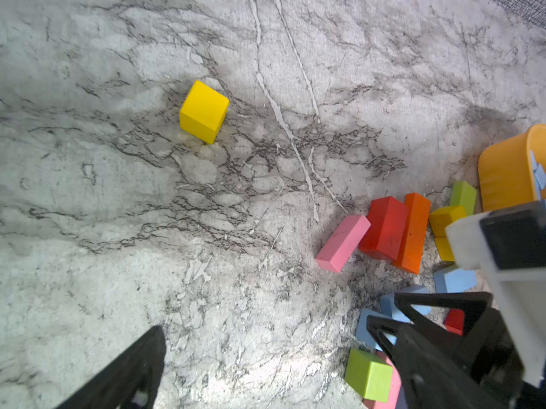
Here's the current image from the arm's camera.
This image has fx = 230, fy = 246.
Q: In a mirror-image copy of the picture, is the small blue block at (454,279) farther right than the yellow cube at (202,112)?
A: no
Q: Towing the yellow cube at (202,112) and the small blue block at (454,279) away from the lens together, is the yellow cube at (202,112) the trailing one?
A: yes
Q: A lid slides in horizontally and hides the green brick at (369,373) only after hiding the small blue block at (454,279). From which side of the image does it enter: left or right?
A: right
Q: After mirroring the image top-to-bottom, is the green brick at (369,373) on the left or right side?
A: right
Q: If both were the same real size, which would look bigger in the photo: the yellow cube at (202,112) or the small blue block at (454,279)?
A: the yellow cube
